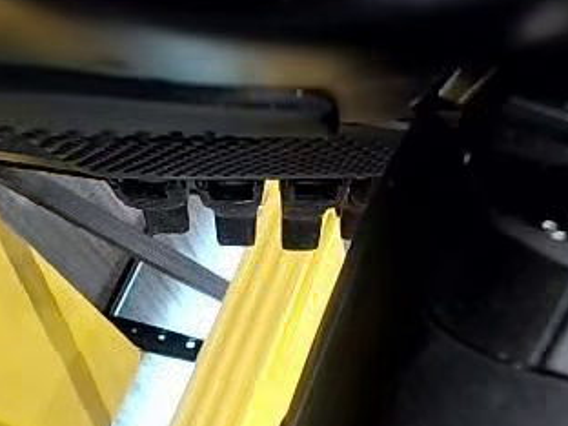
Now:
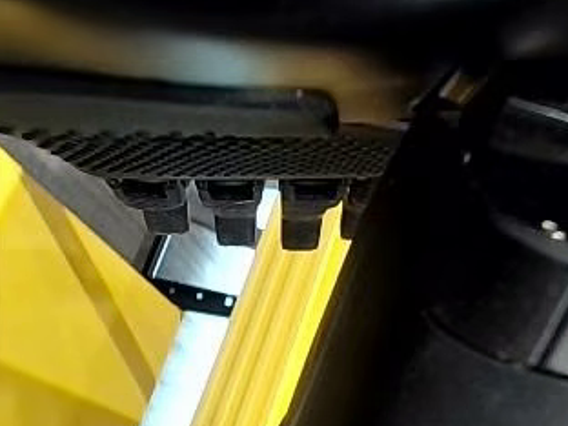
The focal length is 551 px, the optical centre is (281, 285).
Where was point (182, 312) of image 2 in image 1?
[143, 352]
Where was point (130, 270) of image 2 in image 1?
[92, 309]
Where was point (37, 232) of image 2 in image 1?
[1, 269]
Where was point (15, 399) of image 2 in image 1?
out of view
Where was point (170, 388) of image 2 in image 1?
out of view
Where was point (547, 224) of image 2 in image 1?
on the gripper
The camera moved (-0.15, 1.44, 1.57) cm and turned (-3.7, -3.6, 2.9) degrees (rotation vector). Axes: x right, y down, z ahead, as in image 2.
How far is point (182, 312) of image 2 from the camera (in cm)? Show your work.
Same point in image 1: (143, 352)
Lens distortion: small
Without the rotation = (143, 352) rotated by (3.7, 3.6, -2.9) degrees = (183, 321)
Parallax in y = 321 − 312 = 9 px, too small to triangulate
Depth ≈ 80.1 cm
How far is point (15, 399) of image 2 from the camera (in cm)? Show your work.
Same point in image 1: out of view, so can't triangulate
Depth ≈ 56.6 cm
